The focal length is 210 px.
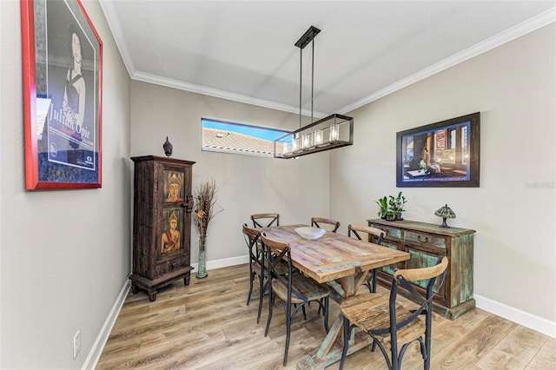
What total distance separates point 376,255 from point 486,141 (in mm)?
1946

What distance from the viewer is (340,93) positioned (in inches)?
141

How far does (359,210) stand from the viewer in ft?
12.8

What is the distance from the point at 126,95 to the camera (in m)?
2.66

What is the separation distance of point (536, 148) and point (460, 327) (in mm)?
1887

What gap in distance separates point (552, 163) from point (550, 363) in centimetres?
166

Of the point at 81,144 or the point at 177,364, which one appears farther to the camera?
the point at 177,364

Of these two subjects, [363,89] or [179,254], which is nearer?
[179,254]

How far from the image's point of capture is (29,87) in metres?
0.86

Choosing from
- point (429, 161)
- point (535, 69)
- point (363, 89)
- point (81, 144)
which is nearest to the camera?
point (81, 144)

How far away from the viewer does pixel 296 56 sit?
2.56m

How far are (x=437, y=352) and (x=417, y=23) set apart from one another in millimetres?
2969

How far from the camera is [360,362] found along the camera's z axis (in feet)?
5.33

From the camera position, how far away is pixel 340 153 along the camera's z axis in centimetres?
431

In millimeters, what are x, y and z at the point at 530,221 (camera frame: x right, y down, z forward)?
(2461, 360, 2051)

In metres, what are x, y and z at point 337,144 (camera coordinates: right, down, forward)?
(0.56, -0.38, 1.97)

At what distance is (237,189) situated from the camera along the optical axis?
363cm

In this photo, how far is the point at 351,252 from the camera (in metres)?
1.87

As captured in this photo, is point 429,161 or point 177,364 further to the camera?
point 429,161

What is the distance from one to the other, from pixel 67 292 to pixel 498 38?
13.9ft

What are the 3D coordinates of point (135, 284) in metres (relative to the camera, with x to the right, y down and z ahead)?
(-1.72, 1.20, 2.53)

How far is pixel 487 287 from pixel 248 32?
3746 mm

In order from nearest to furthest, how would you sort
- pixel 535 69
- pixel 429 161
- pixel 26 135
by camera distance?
1. pixel 26 135
2. pixel 535 69
3. pixel 429 161
